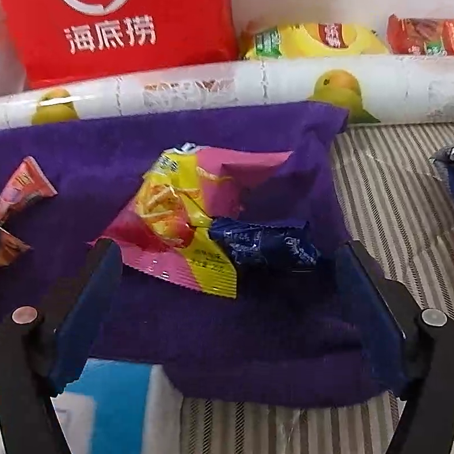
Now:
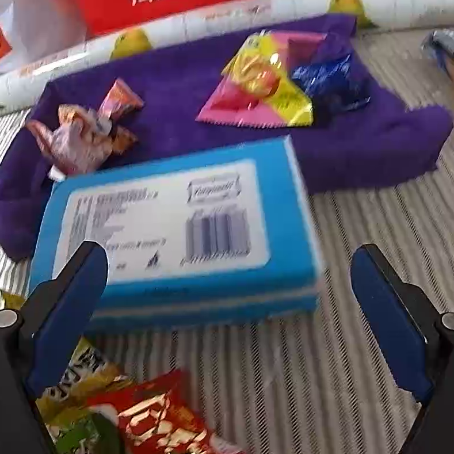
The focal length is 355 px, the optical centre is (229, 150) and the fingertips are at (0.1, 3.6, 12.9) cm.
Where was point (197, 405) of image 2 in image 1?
out of view
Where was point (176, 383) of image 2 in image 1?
out of view
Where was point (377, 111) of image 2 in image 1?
[324, 307]
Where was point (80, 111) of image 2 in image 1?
out of view
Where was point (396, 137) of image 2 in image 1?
[331, 370]
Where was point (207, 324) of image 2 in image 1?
out of view
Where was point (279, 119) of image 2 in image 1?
[192, 280]
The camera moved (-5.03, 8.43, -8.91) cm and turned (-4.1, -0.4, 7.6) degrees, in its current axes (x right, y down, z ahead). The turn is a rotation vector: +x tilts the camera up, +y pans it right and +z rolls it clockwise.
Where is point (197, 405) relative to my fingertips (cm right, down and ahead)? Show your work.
Match in image 1: out of view, so can't triangulate
Estimated depth: about 15.6 cm
Right of the camera: about -1.7 cm
Down from the camera: about 13.9 cm
Offset = (right, down, depth) - fingertips = (-1.7, 13.9, 15.6) - (0.1, 3.6, 12.9) = (-1.8, 10.3, 2.7) cm
Would the fingertips close on that exact spot? no
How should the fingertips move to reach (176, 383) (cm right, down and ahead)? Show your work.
Match in image 1: out of view, so can't triangulate
Estimated depth: about 15.8 cm
Right of the camera: about -2.8 cm
Down from the camera: about 12.4 cm
Offset = (right, down, depth) - fingertips = (-2.8, 12.4, 15.8) - (0.1, 3.6, 12.9) = (-2.9, 8.8, 2.9) cm
Would the fingertips close on that exact spot? no
